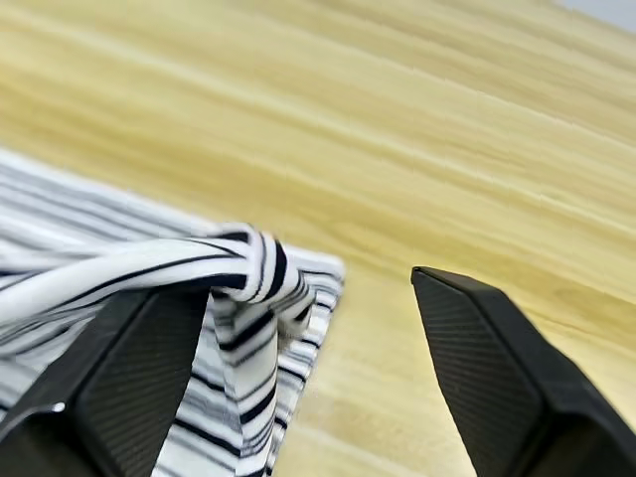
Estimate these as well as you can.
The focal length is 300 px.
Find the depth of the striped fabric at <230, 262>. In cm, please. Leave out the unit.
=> 7.4
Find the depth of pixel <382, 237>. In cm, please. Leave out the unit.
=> 19.0
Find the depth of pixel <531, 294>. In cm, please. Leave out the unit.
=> 18.1
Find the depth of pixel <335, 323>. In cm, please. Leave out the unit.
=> 15.3
